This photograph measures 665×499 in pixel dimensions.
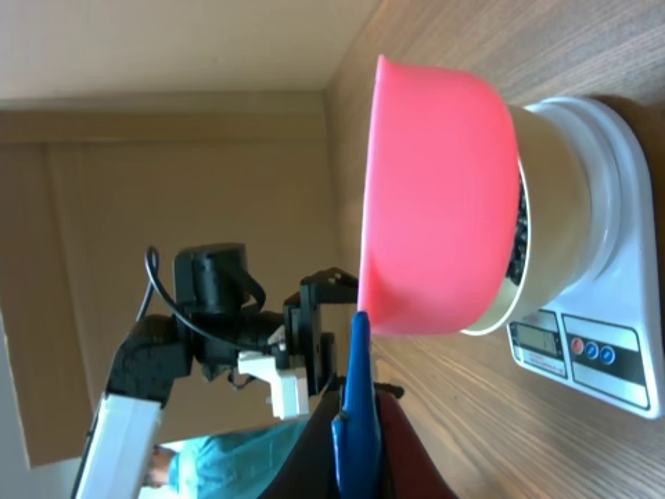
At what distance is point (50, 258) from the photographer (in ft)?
3.109

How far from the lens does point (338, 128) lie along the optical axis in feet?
3.196

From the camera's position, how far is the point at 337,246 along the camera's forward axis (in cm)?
108.6

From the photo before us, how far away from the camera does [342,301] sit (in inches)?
16.70

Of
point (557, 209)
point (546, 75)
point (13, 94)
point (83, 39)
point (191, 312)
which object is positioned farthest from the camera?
point (13, 94)

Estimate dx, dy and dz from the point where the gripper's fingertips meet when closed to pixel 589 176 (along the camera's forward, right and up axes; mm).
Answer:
(172, 153, 80)

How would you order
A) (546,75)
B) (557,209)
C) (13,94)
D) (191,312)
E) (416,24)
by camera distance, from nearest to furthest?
(557,209) → (546,75) → (191,312) → (416,24) → (13,94)

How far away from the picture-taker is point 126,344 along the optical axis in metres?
0.426

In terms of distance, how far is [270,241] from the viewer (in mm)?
1046

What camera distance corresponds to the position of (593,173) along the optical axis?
0.868 feet

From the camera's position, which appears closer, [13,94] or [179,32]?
[179,32]

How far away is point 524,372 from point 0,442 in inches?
75.51

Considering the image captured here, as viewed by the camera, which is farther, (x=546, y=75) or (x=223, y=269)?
(x=223, y=269)

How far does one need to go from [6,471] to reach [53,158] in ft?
4.419

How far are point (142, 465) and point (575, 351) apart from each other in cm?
40.7

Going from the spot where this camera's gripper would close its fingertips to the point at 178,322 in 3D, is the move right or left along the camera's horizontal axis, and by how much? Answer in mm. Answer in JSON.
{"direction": "left", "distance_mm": 156}

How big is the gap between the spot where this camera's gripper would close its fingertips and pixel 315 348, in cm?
33.4

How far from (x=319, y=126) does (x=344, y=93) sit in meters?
0.162

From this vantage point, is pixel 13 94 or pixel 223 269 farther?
pixel 13 94

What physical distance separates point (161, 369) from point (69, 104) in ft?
2.496

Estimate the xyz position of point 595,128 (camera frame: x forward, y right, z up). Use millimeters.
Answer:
(270, 165, 76)

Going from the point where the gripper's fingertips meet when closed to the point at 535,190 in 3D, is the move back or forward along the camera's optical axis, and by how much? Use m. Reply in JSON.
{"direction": "forward", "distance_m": 0.141}

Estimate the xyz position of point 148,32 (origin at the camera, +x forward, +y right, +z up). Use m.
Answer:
(0.711, -0.283, 0.337)

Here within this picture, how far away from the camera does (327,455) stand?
66 millimetres

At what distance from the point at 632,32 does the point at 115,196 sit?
0.953 metres

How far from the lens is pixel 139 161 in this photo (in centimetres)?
97.9

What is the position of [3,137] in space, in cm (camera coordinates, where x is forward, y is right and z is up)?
(92.7, -65.1, 22.2)
